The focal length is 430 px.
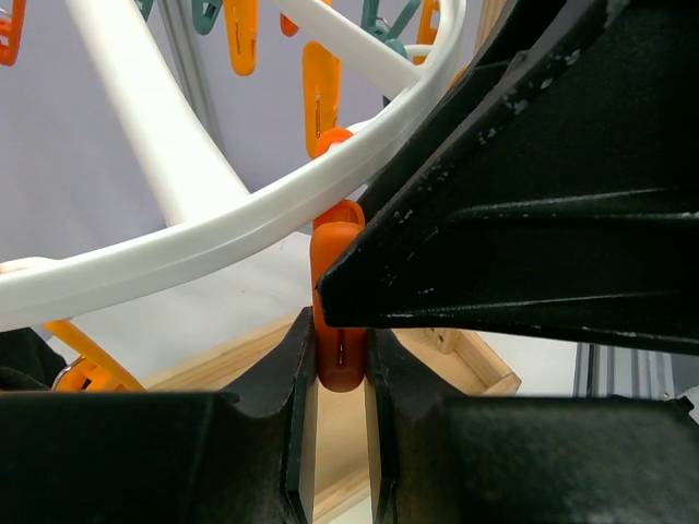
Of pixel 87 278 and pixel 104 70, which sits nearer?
pixel 87 278

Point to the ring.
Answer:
(218, 235)

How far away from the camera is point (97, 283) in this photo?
96mm

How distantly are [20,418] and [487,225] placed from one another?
0.07 meters

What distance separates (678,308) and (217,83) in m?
0.78

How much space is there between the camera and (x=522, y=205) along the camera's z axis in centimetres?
7.6

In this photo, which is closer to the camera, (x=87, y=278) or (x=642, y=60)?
(x=642, y=60)

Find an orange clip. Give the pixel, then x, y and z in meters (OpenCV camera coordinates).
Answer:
[341, 328], at (-0.002, 0.014, 0.096)

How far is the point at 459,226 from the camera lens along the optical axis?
0.08 meters

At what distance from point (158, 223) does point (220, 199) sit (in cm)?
73.3

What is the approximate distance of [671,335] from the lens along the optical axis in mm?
73

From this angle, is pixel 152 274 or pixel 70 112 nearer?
pixel 152 274

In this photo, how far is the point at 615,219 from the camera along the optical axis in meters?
0.07

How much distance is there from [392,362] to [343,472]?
1.419 feet

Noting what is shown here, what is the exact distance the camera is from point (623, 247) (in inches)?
2.95

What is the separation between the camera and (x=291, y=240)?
0.76 meters

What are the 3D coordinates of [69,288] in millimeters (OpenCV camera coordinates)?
(-63, 5, 95)

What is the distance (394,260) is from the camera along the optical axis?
0.09 m

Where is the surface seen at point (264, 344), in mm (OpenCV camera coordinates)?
(-114, 104, 564)
